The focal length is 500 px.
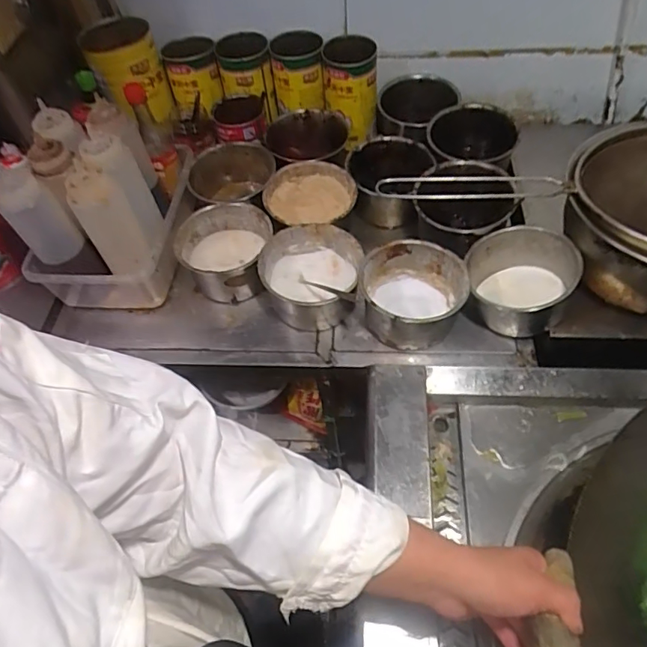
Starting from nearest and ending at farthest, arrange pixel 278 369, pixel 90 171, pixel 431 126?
pixel 90 171 < pixel 278 369 < pixel 431 126

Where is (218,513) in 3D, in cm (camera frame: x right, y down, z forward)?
(-7.1, 12.7, 33.7)

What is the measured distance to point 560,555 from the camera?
43.0 centimetres

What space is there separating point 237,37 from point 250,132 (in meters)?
0.170

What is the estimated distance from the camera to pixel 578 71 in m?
0.942

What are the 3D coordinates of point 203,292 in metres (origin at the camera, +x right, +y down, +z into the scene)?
(-0.196, -0.051, 0.817)

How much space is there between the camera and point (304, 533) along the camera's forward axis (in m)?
0.365

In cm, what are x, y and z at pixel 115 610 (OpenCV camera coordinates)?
(-10.8, 15.0, 26.1)

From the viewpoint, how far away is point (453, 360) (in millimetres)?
728

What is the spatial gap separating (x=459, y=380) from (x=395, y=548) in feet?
1.209

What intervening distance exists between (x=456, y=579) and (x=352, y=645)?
990 millimetres

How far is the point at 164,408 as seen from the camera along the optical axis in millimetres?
324

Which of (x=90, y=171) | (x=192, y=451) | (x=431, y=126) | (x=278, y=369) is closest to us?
(x=192, y=451)

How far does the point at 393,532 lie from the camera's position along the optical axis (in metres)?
0.381

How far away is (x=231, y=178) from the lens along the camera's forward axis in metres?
0.957

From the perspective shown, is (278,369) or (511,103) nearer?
(278,369)

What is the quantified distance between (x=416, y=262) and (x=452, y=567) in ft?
1.580

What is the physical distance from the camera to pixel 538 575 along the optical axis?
0.387 m

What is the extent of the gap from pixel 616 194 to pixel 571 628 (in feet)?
1.859

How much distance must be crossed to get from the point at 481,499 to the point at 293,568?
1.199 ft

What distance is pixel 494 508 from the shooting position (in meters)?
0.645

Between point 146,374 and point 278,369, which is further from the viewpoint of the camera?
point 278,369

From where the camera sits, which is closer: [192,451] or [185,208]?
[192,451]
